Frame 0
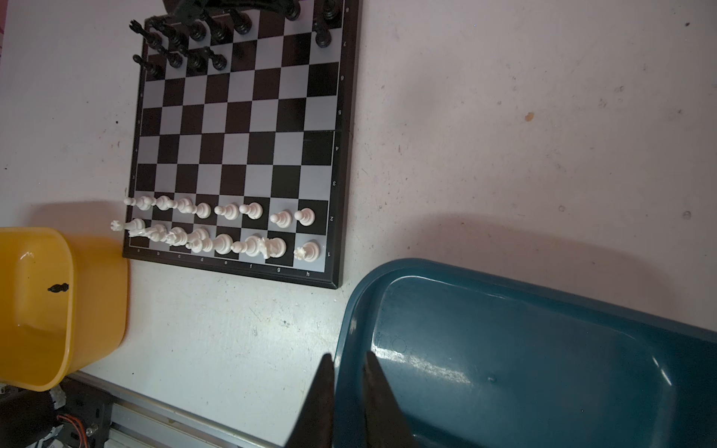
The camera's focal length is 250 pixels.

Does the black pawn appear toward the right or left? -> left
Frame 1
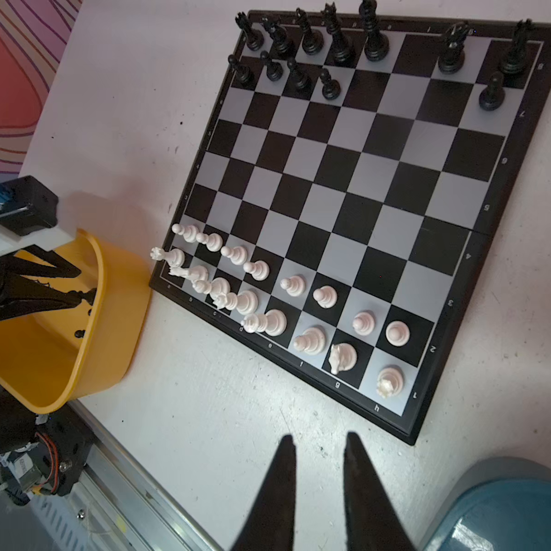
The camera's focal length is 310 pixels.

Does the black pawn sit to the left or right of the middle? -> right
